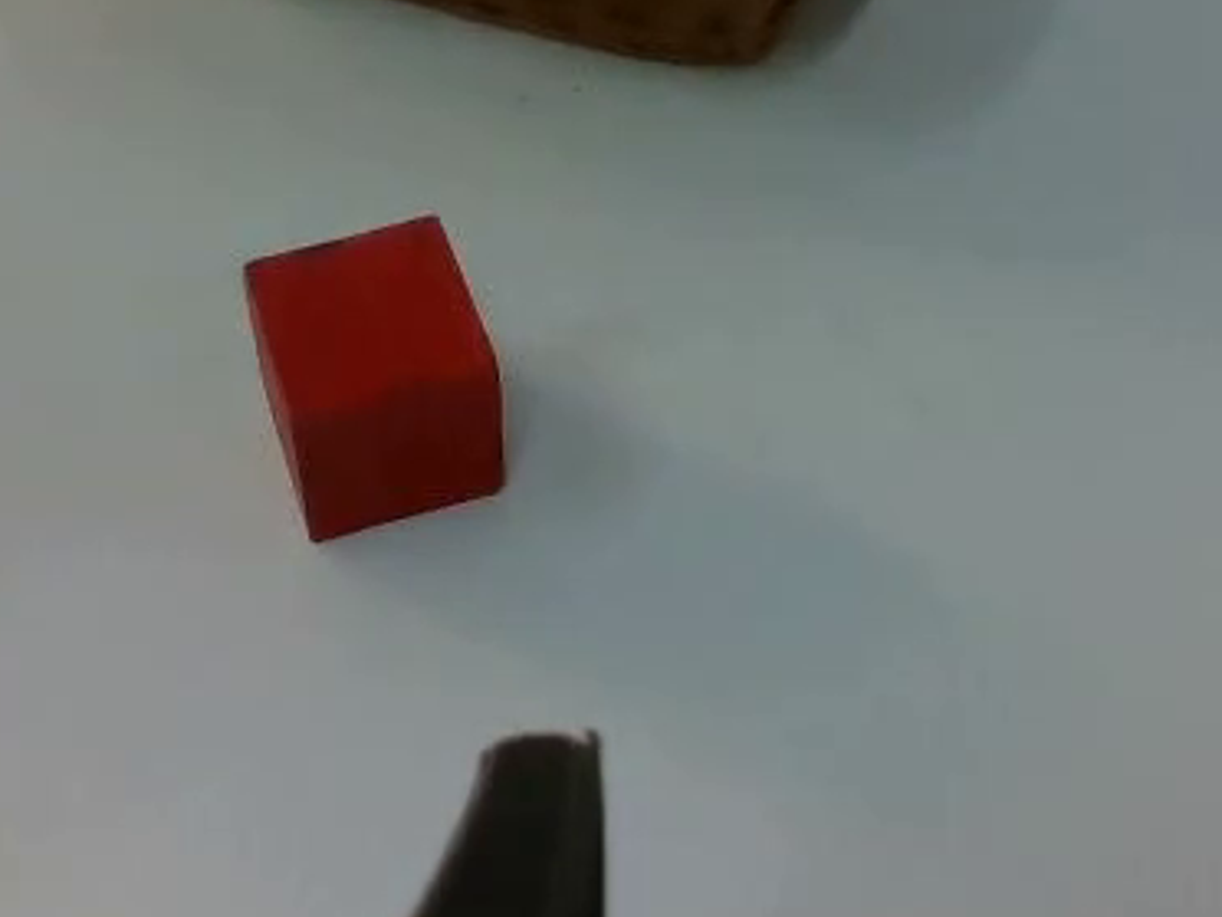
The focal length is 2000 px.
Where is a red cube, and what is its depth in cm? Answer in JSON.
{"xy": [382, 373], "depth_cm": 44.0}
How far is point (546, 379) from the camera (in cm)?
50.2
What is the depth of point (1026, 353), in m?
0.51
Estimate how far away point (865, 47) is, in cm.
58.3
